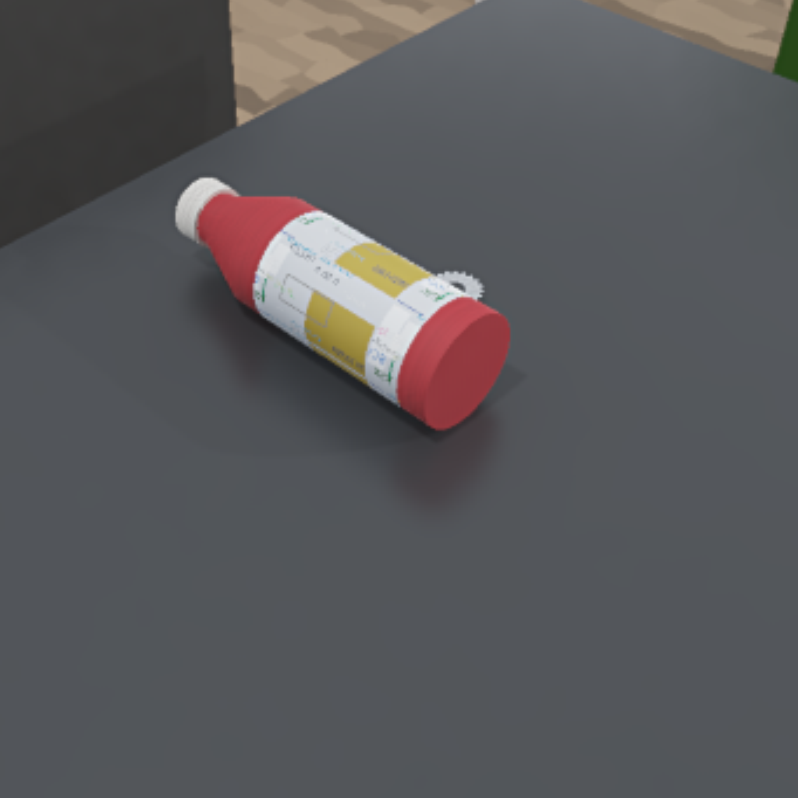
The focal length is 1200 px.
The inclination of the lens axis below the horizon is 44°.
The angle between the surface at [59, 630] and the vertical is 90°.
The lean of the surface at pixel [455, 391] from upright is 0°.
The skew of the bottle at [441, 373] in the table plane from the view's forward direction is 50°.
